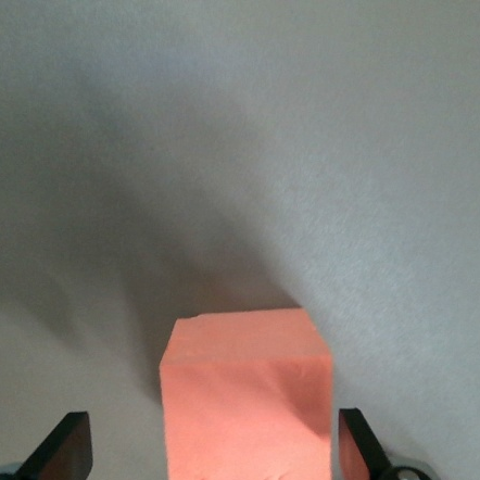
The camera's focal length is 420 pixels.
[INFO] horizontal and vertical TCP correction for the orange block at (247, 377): 1.2 centimetres right, 2.2 centimetres up
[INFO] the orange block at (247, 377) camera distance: 14.5 centimetres
